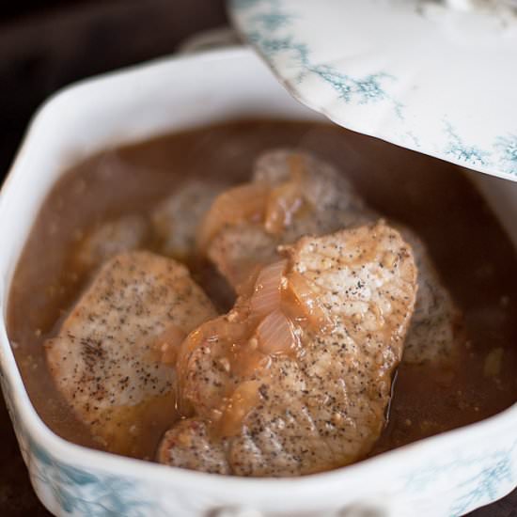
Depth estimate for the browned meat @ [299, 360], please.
45.7 centimetres
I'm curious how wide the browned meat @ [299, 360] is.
6.9 centimetres
